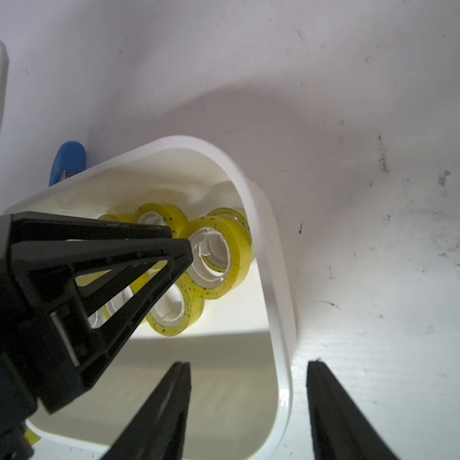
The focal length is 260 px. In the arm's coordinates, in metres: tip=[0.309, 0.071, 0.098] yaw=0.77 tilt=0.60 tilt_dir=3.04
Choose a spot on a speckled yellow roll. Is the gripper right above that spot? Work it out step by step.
Speckled yellow roll: at (212, 285)
Where the gripper would land: (298, 305)
Error right in the picture ~ -0.049 m
Error up in the picture ~ 0.014 m
Picture right, in the arm's axes = (cos(yaw), sin(yaw)) = (cos(0.77), sin(0.77)) = (0.718, 0.696)
Picture up, in the arm's axes = (-sin(yaw), cos(yaw)) = (-0.696, 0.718)
Move = error right * picture right + error up * picture up = -0.049 * (0.718, 0.696) + 0.014 * (-0.696, 0.718) = (-0.045, -0.024) m
Goal = tip + move = (0.309, 0.071) + (-0.045, -0.024) = (0.264, 0.047) m
Distance to move = sqrt((-0.045)**2 + (-0.024)**2) = 0.051 m
Lined up (within 0.02 m)? 0.051 >= 0.02, so no
